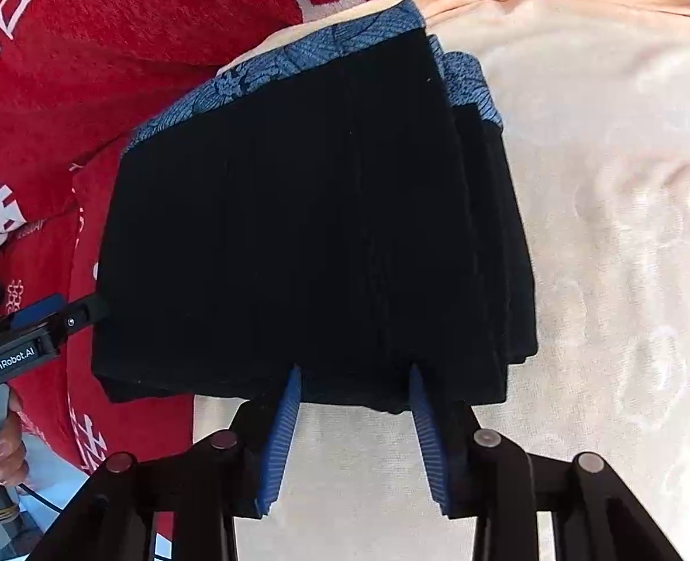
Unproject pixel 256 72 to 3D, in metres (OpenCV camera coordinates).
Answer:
(-0.052, -0.120, 0.179)

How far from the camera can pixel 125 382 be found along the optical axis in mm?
183

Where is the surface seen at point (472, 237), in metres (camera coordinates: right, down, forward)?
(0.046, -0.015, 0.123)

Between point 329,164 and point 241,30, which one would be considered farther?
point 241,30

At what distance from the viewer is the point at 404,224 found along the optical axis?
0.131 metres

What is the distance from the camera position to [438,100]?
134 millimetres

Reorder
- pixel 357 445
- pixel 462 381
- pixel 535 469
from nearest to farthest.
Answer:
1. pixel 535 469
2. pixel 462 381
3. pixel 357 445

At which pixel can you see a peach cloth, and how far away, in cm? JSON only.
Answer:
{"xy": [655, 233], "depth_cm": 13.6}

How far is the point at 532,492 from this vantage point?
0.055 meters

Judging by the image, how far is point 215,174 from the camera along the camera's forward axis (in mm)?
174

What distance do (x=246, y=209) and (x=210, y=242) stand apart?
0.083ft

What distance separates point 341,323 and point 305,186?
6.1cm

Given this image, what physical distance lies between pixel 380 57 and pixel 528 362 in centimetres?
16.5

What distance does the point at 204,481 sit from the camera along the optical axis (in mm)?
62

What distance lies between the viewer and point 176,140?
0.642 feet

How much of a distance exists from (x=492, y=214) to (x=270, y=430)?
110 millimetres

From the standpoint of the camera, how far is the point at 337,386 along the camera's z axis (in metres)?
0.131

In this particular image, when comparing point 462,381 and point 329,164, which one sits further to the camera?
point 329,164
